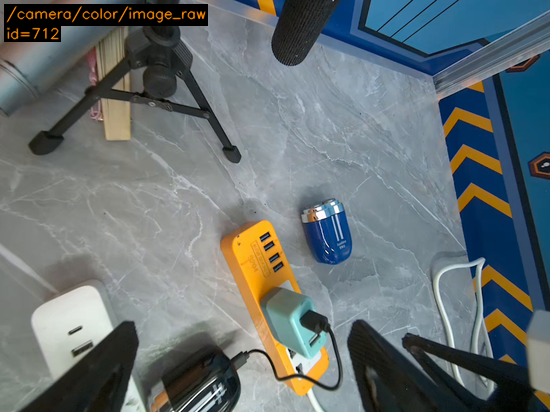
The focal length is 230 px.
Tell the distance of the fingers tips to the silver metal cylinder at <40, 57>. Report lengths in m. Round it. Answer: 0.21 m
